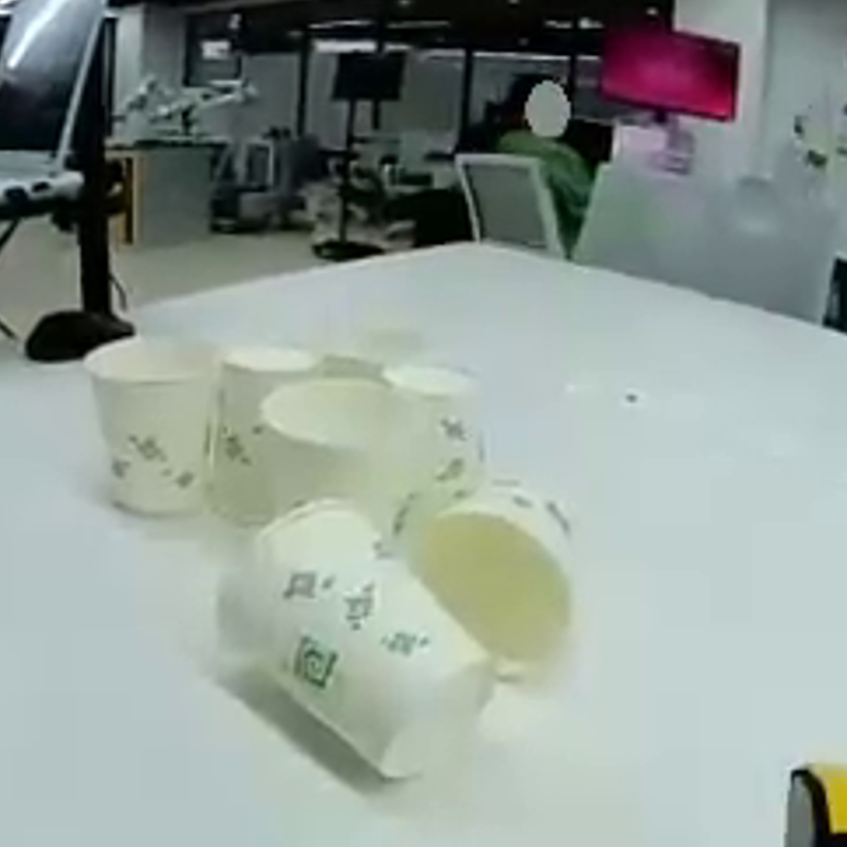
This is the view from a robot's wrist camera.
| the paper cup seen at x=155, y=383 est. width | 57 mm |
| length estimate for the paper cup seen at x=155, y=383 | 94 mm |
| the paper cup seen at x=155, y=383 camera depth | 351 mm |
